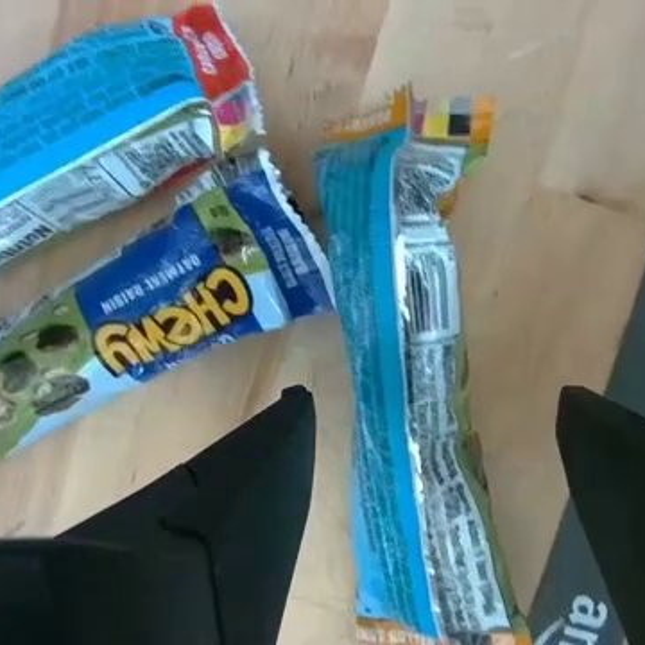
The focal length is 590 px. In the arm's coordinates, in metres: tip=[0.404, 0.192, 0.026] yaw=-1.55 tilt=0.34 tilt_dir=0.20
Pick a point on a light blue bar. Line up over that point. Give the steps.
Light blue bar: at (407, 377)
Where the gripper would land: (449, 407)
Gap right in the picture ≈ -0.009 m
Gap up in the picture ≈ 0.007 m
Picture right, in the arm's axes = (cos(yaw), sin(yaw)) = (cos(-1.55), sin(-1.55)) = (0.021, -1.000)
Picture up, in the arm's axes = (-sin(yaw), cos(yaw)) = (1.000, 0.021)
Move = gap right × picture right + gap up × picture up = -0.009 × (0.021, -1.000) + 0.007 × (1.000, 0.021) = (0.007, 0.009) m
Goal = tip + move = (0.404, 0.192) + (0.007, 0.009) = (0.411, 0.201) m
Length of the move = √(0.007² + 0.009²) = 0.011 m
Lined up already (within 0.02 m)? 0.011 < 0.02, so yes
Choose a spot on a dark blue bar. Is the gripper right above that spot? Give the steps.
Dark blue bar: at (58, 368)
Where the gripper would land: (449, 407)
Gap right in the picture ≈ -0.081 m
Gap up in the picture ≈ 0.008 m
Picture right, in the arm's axes = (cos(yaw), sin(yaw)) = (cos(-1.55), sin(-1.55)) = (0.021, -1.000)
Picture up, in the arm's axes = (-sin(yaw), cos(yaw)) = (1.000, 0.021)
Move = gap right × picture right + gap up × picture up = -0.081 × (0.021, -1.000) + 0.008 × (1.000, 0.021) = (0.006, 0.081) m
Goal = tip + move = (0.404, 0.192) + (0.006, 0.081) = (0.410, 0.273) m
Length of the move = √(0.006² + 0.081²) = 0.081 m
Lined up (within 0.02 m)? 0.081 ≥ 0.02, so no
